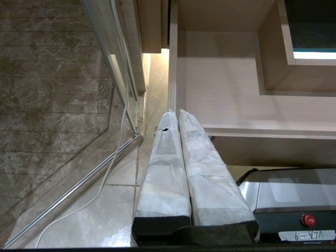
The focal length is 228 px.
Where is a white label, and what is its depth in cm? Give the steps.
Position in the image: (306, 236)
Edges: (279, 236), (335, 234)
Span in pixels = sqrt((335 - 279)**2 + (236 - 234)**2) = 56 px
Actual span ~ 12.4 cm
Depth = focal length * actual span / span in pixels = 228 * 12.4 / 56 = 50.5 cm
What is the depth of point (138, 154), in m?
0.77
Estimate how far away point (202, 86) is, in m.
0.58
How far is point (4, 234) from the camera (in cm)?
67.5
